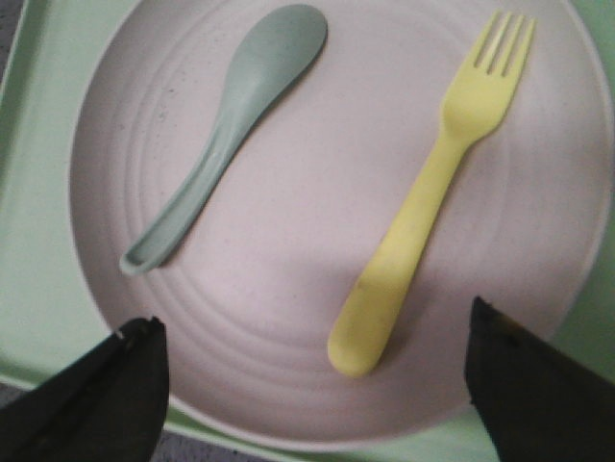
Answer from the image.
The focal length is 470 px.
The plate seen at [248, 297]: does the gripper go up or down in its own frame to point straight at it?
down
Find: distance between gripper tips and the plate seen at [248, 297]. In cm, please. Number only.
10.6
